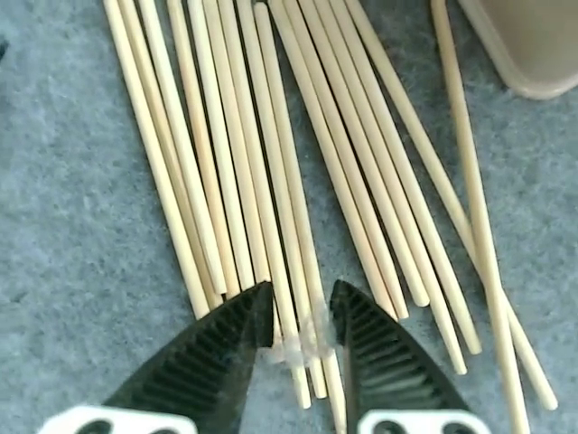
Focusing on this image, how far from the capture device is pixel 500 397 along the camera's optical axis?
161 mm

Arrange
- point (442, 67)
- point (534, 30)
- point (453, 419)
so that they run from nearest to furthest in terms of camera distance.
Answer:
point (453, 419), point (534, 30), point (442, 67)

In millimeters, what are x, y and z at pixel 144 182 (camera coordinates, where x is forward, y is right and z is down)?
(158, -60, -14)

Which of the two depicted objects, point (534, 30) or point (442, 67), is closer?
point (534, 30)

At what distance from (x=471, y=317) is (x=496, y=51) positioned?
108mm

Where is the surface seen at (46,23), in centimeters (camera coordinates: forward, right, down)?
(16.0, -10.0, -7.7)

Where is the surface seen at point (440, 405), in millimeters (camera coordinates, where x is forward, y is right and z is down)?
(80, 27, 37)

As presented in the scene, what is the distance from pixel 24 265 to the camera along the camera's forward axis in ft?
0.500

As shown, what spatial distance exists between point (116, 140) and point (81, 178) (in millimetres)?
19

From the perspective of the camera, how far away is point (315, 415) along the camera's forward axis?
156mm

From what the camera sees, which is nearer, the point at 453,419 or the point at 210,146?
the point at 453,419

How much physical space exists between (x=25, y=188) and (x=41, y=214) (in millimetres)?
12

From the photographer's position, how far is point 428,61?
16.9cm

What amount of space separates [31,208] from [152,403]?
112mm

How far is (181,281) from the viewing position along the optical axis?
0.512 ft

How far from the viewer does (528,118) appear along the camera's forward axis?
0.170m

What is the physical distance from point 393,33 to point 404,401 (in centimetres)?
14.4

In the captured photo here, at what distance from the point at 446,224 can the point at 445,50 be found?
71 millimetres

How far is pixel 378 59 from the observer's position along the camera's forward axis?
0.163 meters

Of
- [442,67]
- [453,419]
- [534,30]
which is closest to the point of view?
[453,419]

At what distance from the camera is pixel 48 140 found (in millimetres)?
156

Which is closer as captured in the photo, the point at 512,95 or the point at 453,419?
the point at 453,419

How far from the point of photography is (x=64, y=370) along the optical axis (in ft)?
0.495
